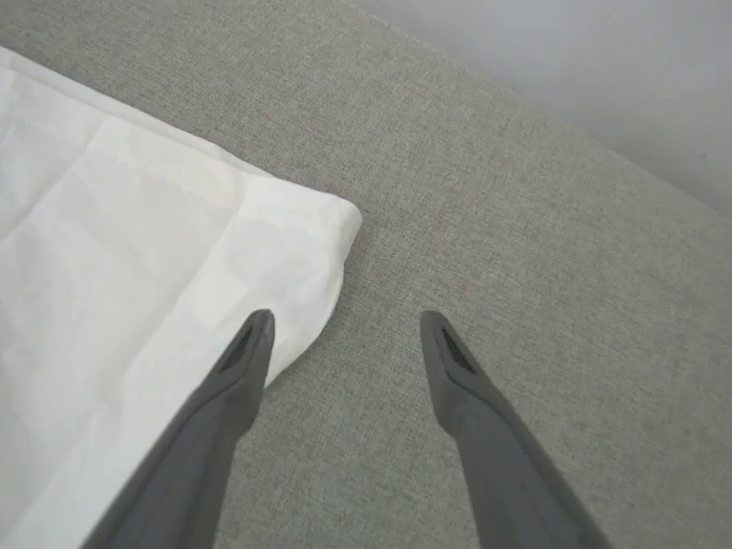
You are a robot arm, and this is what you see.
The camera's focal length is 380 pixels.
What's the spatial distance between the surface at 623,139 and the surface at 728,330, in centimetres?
17.1cm
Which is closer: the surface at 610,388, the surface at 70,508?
The surface at 70,508
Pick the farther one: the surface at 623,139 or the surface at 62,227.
The surface at 623,139
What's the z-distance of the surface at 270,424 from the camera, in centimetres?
15.3cm
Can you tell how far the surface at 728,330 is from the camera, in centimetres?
20.8cm
